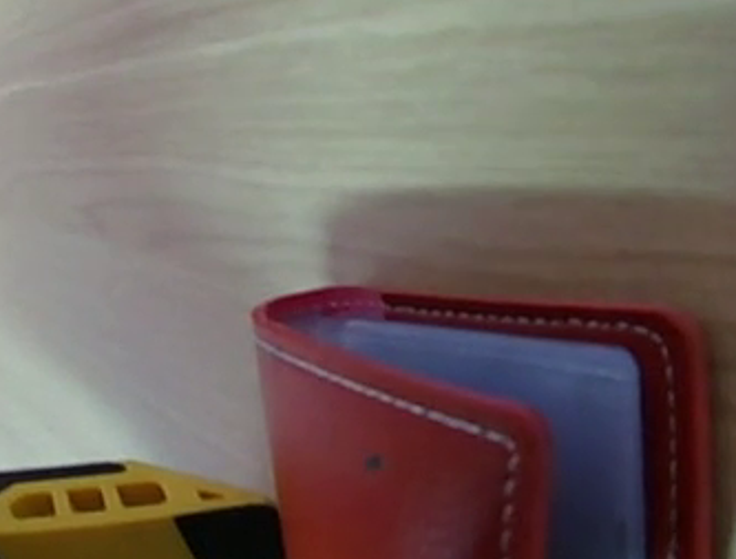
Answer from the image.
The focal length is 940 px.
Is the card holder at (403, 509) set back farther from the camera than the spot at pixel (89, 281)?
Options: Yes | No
No

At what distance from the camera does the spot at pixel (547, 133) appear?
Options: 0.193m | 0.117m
0.117m

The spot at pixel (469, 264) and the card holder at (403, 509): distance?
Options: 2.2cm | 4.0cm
4.0cm

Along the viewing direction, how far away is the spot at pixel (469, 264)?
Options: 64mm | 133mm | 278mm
133mm

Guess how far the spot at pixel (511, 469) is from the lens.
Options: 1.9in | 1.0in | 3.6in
3.6in

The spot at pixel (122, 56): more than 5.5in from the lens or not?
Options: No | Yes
Yes

